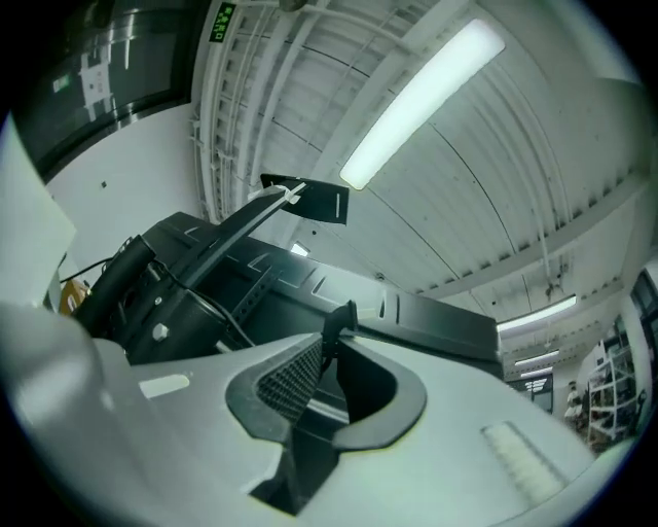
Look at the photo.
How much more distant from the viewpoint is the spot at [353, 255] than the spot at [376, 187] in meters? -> 0.786 metres
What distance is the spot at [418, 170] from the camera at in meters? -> 0.993 metres
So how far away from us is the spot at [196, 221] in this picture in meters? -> 0.452 metres
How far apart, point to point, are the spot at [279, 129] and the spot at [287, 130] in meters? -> 0.091 metres
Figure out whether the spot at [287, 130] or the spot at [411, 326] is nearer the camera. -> the spot at [411, 326]
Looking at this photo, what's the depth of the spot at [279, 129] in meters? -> 1.116 metres
